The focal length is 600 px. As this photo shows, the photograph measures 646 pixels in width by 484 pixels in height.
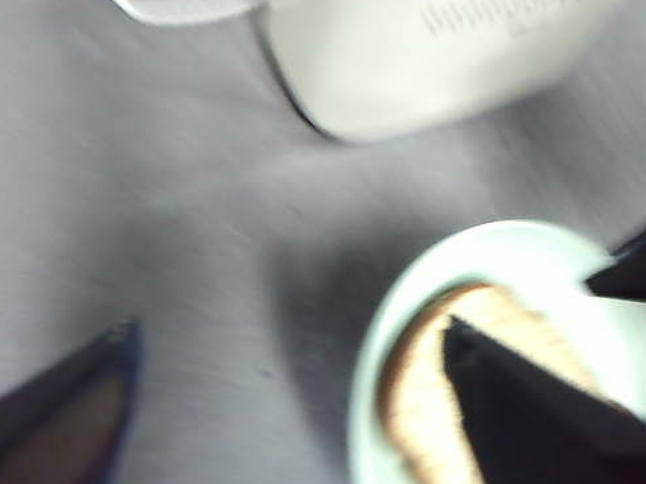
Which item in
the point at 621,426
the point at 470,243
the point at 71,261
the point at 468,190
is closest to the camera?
the point at 621,426

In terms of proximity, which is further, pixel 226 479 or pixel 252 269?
pixel 252 269

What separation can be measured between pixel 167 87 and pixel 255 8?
11.6 centimetres

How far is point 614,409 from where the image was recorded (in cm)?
9.4

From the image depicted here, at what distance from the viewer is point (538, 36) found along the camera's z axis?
406 millimetres

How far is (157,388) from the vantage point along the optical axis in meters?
0.391

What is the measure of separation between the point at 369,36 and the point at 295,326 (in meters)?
0.200

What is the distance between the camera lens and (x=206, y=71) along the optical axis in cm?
49.1

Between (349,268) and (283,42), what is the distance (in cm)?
17.9

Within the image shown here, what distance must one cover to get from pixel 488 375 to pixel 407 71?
0.307m

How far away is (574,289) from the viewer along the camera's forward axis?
322mm

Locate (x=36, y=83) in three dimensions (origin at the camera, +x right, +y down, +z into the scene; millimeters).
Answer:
(-226, -125, 460)

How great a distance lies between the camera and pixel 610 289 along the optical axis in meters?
0.265

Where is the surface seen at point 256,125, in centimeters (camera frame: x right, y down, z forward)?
(-5.3, -9.4, 47.8)

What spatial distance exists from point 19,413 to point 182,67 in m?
0.442

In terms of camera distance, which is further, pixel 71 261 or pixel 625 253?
pixel 71 261

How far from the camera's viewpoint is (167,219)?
1.430ft

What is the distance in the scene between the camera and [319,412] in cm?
40.3

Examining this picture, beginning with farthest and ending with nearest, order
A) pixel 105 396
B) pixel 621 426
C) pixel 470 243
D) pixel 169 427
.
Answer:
pixel 169 427
pixel 470 243
pixel 105 396
pixel 621 426

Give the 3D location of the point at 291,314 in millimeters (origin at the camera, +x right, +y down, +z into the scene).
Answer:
(-22, 51, 425)

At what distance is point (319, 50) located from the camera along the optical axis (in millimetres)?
397

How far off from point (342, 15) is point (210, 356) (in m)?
0.236

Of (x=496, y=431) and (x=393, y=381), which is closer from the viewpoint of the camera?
(x=496, y=431)
